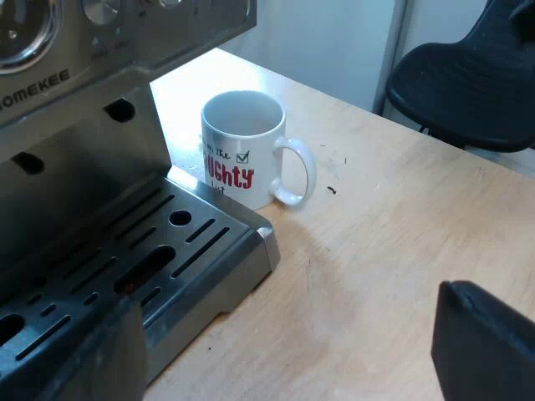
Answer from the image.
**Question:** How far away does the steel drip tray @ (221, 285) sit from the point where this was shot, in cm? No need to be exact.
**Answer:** 39 cm

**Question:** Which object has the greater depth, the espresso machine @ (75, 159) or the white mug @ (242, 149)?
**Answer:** The white mug

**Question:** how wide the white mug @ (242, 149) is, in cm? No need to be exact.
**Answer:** 10 cm

